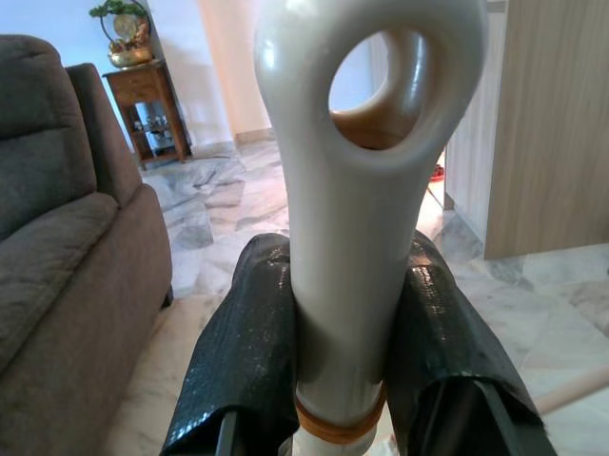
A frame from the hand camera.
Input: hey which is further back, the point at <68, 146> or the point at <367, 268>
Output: The point at <68, 146>
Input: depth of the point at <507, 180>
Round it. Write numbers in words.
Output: One hundred nineteen centimetres
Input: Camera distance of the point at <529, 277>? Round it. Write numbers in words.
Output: One hundred twenty-three centimetres
